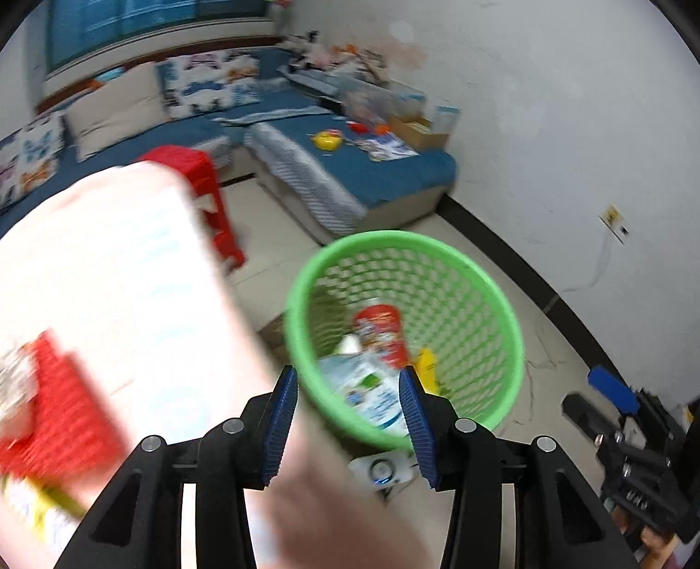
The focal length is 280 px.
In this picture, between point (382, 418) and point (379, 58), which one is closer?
point (382, 418)

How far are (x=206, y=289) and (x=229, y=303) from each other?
0.03 m

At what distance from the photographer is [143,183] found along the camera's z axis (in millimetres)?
304

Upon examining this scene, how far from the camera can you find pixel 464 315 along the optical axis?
381 millimetres

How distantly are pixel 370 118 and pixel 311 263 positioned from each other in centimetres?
128.5

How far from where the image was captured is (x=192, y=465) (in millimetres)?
56

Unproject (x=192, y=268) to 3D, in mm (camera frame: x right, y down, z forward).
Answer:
(-148, -17, 238)

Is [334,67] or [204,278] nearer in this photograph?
[204,278]

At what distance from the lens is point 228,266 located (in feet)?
3.44

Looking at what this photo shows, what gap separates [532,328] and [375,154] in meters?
1.08

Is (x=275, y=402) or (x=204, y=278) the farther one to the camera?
(x=204, y=278)

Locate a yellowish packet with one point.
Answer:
(38, 505)

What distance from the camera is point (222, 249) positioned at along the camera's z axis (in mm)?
937

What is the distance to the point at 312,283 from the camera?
0.29m

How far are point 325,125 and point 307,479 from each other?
1.43m

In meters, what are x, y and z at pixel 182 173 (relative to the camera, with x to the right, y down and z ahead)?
(-0.452, -0.310, 0.634)

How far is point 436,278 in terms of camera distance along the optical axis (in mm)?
392

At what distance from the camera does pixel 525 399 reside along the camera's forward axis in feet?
3.01
